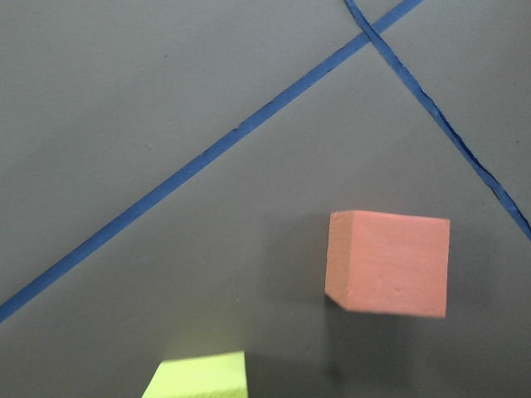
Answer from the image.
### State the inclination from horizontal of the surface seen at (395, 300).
4°.

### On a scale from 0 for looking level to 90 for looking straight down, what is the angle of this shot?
83°.

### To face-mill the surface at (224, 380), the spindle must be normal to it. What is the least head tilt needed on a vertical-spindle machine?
89°.

